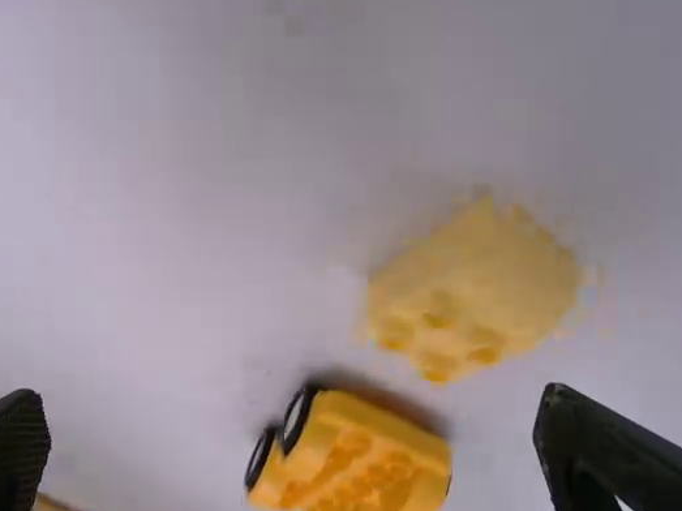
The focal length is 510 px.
Could you work out the full three-part move from my fingertips to the studded yellow block at 474,290 in millimetres?

44 mm to the right, 7 mm up, 33 mm forward

